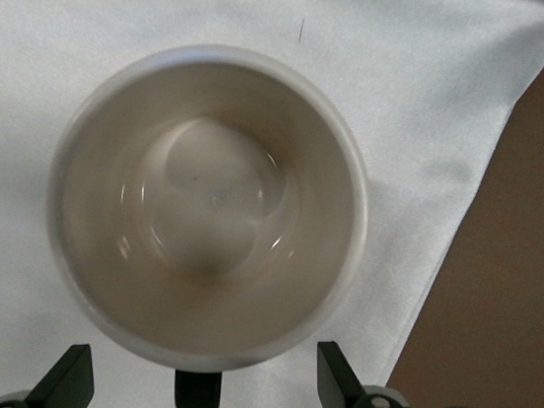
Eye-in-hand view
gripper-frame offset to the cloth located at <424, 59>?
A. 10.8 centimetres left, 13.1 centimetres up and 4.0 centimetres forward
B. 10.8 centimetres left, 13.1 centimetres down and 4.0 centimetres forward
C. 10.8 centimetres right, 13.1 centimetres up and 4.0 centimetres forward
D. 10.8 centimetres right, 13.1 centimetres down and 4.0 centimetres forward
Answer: C
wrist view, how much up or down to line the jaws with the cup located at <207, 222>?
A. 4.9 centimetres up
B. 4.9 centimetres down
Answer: A
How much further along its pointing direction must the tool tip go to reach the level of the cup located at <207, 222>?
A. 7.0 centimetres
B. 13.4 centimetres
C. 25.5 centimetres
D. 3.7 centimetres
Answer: D
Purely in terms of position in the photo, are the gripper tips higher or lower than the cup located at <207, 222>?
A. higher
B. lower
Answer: B
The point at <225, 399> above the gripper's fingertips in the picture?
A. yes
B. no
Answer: B
